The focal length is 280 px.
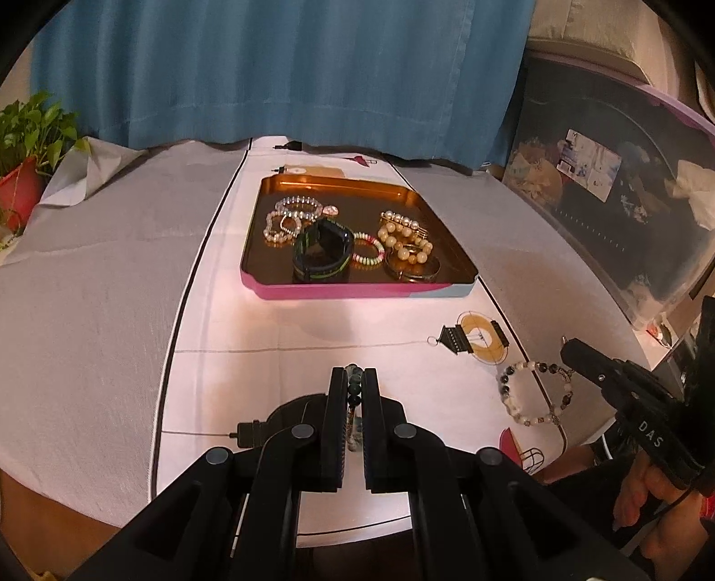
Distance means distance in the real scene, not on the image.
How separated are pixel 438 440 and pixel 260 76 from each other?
663 millimetres

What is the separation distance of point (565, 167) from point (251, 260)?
0.656 meters

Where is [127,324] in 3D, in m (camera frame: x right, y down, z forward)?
(-0.205, 0.027, 0.184)

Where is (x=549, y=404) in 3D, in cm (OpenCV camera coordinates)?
(18.2, 10.4, 20.0)

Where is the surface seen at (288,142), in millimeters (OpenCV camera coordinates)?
(-162, -352, 581)

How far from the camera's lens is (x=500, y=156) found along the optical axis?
0.666 m

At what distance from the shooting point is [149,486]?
10.4cm

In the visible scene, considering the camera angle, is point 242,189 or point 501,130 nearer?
point 242,189

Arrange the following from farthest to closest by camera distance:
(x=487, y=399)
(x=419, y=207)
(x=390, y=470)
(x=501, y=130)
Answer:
(x=501, y=130), (x=419, y=207), (x=487, y=399), (x=390, y=470)

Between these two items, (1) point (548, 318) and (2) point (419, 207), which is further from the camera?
(2) point (419, 207)

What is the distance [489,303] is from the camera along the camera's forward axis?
0.288 m

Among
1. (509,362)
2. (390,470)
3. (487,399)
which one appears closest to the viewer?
(390,470)

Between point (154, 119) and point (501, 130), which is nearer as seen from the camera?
point (154, 119)

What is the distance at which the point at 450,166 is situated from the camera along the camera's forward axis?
2.210 ft

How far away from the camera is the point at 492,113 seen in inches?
20.30

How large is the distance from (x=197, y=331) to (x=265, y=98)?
54.6cm

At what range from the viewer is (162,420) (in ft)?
0.460

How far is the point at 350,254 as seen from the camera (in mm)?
269

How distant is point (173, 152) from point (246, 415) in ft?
2.080

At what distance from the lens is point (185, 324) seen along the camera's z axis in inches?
7.90

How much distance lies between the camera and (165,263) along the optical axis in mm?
247

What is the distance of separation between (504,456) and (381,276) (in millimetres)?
237

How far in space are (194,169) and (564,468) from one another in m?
0.686
